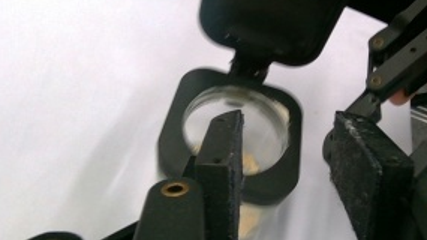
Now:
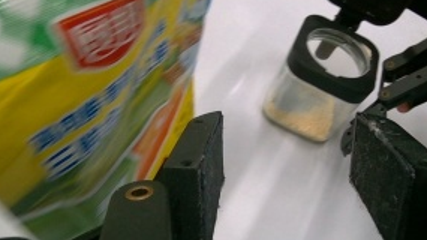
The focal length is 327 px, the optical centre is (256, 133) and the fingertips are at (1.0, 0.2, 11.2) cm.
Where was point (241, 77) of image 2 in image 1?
[124, 160]
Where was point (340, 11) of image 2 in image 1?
[236, 55]
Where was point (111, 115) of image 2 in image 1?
out of view
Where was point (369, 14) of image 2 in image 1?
[279, 52]
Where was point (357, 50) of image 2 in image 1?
[269, 111]
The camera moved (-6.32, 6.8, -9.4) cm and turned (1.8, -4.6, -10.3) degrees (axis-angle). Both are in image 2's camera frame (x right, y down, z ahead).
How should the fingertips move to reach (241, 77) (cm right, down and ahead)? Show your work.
Same point in image 1: (124, 160)
Lens distortion: small
Without the rotation = (124, 160) rotated by (-1.8, 4.6, 10.3) degrees = (150, 148)
Disparity in x = 150 - 241 = -91 px
Pixels from centre = 150 - 256 = -106 px
Depth = (focal length * move right - pixels from centre * move ahead) / disparity = (327 * (-6.32) - (-106) * (-9.4)) / (-91) = (-2066.64 - 996.4) / (-91) = -3063.04 / (-91) = 33.7 cm
Right of the camera = (x - centre x) * depth / focal length = (241 - 256) * 33.7 / 327 = -1.5 cm
Down from the camera = (y - centre y) * depth / focal length = (77 - 133) * 33.7 / 327 = -5.8 cm
From the fingertips = (right, down, depth) - fingertips = (-1.5, -5.8, 33.7) - (1.0, 0.2, 11.2) = (-2.5, -6.0, 22.5) cm
Would closing now pinch that exact spot? no
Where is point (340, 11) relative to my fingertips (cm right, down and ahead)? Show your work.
Same point in image 1: (236, 55)
Lens distortion: small
Without the rotation = (236, 55) rotated by (-1.8, 4.6, 10.3) degrees = (275, 66)
Disparity in x = 275 - 340 = -65 px
Pixels from centre = 275 - 256 = 19 px
Depth = (focal length * move right - pixels from centre * move ahead) / disparity = (327 * (-6.32) - 19 * (-9.4)) / (-65) = (-2066.64 - (-178.6)) / (-65) = -1888.04 / (-65) = 29.0 cm
Right of the camera ~ 7.6 cm
Down from the camera ~ -11.0 cm
From the fingertips = (right, down, depth) - fingertips = (7.6, -11.0, 29.0) - (1.0, 0.2, 11.2) = (6.6, -11.2, 17.8) cm
Would closing now pinch that exact spot? no
